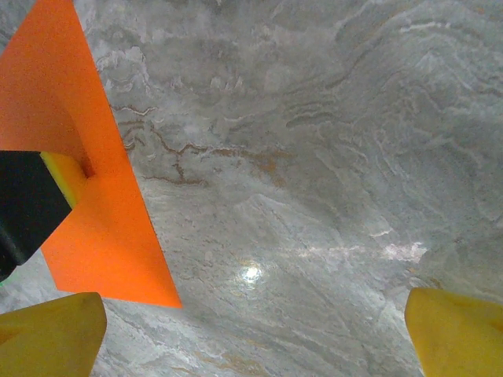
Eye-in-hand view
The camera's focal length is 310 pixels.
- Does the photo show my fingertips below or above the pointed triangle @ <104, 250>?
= below
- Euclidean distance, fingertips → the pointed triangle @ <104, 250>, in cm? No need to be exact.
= 17
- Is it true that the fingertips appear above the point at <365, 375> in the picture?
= yes
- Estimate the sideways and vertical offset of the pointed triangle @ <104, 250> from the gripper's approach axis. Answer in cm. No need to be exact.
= 11 to the left, 6 down
